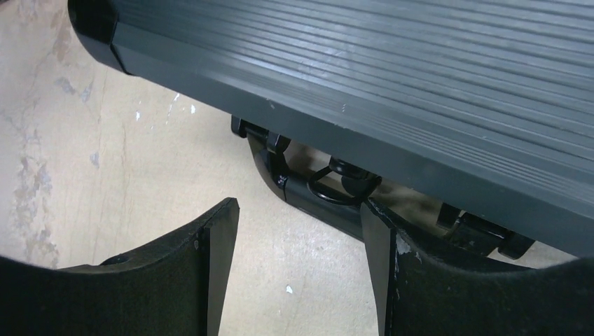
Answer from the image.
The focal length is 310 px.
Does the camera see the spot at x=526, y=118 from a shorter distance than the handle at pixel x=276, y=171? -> Yes
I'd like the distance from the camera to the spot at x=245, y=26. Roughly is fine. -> 11 cm
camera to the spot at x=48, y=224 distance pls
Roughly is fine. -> 38 cm
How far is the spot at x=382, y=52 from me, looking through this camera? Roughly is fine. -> 9 cm
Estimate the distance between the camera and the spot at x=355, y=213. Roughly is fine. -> 17 cm
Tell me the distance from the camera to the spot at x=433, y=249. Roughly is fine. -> 8 cm
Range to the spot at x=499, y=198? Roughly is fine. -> 8 cm
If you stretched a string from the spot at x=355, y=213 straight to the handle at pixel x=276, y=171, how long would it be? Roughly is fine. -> 6 cm
